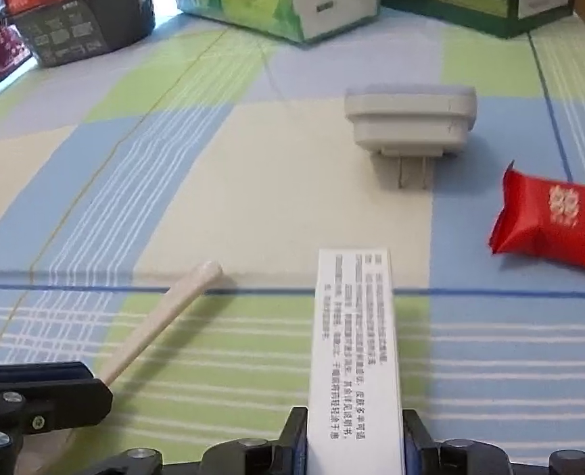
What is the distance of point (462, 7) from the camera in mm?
401

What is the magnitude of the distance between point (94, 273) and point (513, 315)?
0.209m

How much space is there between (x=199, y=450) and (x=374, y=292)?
90 mm

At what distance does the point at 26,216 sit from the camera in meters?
0.317

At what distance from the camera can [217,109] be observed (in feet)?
1.190

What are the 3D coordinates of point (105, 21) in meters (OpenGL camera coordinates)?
(-0.209, 0.241, -0.499)

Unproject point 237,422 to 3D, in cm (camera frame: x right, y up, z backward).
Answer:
(-2.2, -6.9, -18.1)

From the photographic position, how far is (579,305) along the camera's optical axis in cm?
18.7

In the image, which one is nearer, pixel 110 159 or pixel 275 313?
pixel 275 313

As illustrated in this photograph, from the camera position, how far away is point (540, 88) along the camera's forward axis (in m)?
0.319

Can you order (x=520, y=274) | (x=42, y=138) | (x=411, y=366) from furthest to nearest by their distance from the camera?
(x=42, y=138), (x=520, y=274), (x=411, y=366)

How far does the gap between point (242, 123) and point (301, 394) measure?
21.0cm

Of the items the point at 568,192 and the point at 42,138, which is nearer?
the point at 568,192

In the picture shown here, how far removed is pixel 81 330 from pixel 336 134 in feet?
0.608

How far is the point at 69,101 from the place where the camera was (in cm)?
45.1

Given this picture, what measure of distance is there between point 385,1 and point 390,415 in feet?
1.511

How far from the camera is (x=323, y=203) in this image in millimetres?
263

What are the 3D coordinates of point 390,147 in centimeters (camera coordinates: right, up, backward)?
(4.7, 4.5, -24.3)

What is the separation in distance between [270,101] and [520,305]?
9.19 inches

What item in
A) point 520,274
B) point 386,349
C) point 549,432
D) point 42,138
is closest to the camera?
point 386,349

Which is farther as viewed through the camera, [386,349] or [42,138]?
[42,138]

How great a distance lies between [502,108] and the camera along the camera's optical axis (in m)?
0.304

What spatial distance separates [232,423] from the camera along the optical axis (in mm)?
181
